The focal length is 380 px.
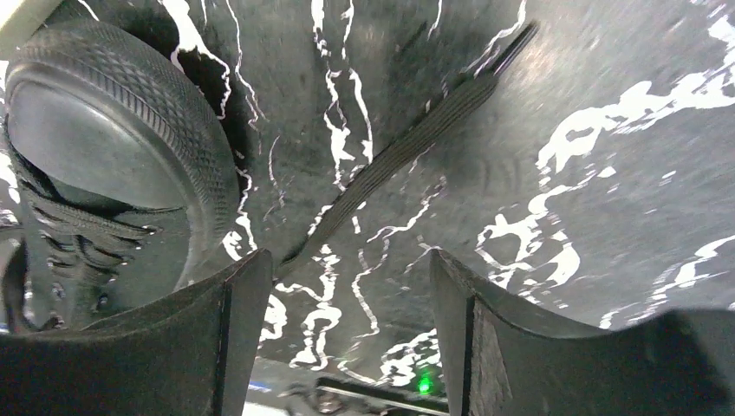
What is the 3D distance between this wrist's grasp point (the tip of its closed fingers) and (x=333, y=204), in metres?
0.044

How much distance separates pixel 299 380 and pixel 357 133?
0.908 ft

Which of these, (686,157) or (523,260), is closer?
(686,157)

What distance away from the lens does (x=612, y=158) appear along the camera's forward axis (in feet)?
0.474

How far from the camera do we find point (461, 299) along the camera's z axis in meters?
0.100

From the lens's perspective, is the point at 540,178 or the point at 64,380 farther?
the point at 540,178

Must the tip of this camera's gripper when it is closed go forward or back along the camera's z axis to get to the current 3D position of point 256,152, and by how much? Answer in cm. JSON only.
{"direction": "forward", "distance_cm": 2.3}

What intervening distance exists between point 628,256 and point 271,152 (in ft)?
0.572

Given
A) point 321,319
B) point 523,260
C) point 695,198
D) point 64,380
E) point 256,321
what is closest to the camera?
point 64,380

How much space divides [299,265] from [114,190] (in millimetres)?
111

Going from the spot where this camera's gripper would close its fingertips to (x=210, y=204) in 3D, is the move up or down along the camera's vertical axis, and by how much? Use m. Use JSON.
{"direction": "up", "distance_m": 0.020}

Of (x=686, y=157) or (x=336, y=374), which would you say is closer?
(x=686, y=157)

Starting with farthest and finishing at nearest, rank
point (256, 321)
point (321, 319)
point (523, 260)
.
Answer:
1. point (321, 319)
2. point (523, 260)
3. point (256, 321)

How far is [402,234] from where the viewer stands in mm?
192

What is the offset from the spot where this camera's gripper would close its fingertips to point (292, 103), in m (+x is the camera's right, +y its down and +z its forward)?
(-0.023, -0.061, 0.002)

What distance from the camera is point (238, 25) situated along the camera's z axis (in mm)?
133

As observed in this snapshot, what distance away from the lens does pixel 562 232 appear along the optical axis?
17.4cm

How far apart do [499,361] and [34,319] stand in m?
0.244

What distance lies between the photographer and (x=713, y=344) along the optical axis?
3.2 centimetres

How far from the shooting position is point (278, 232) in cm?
20.8

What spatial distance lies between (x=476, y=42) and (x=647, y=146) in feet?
0.252

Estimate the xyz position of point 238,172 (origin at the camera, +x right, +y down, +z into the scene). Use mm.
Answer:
(-63, -19, 182)

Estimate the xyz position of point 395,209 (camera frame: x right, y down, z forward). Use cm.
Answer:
(1.3, -0.1, 18.2)

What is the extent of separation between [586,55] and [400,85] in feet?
0.202

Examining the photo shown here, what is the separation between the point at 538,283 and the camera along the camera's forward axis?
0.660 ft

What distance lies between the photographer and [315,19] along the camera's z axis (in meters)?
0.128

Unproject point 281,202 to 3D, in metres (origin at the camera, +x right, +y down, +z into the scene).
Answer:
(-0.044, -0.005, 0.191)
